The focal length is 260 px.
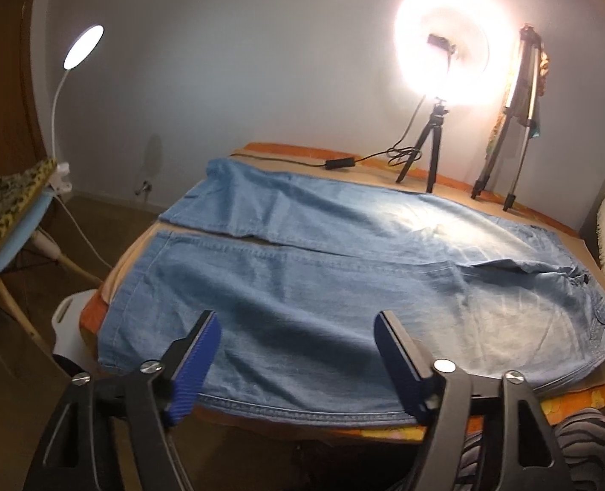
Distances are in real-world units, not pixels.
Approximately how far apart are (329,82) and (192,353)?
64.8 cm

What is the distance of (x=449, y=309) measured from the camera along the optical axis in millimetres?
277

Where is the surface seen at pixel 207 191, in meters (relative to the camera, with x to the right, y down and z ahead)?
(-0.176, -0.100, 0.457)

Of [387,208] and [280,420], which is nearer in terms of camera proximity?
[280,420]

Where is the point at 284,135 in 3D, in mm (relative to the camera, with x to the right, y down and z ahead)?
(-47, -300, 666)

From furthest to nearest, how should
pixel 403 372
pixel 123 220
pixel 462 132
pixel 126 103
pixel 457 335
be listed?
pixel 123 220, pixel 126 103, pixel 462 132, pixel 457 335, pixel 403 372

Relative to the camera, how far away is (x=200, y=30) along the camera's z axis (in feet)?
1.637

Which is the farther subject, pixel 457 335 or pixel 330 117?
pixel 330 117

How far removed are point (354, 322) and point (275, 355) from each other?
0.089 m

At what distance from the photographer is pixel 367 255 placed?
346 mm

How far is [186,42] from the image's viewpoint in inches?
20.61

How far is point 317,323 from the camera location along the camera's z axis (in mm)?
247

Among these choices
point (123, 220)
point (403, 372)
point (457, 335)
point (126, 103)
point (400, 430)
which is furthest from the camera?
point (123, 220)

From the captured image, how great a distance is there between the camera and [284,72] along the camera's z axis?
1.819ft

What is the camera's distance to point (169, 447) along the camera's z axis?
1.65 inches

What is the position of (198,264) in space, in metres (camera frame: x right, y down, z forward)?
(-0.129, 0.024, 0.307)

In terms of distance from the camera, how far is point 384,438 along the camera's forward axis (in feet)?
0.577

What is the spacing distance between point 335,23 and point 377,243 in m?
0.521

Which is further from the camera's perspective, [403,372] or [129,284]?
[129,284]

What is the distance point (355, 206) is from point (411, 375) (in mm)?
377

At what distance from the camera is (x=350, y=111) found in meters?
0.582

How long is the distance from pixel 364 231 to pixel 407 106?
38.1 cm

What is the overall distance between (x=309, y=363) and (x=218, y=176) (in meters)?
0.398
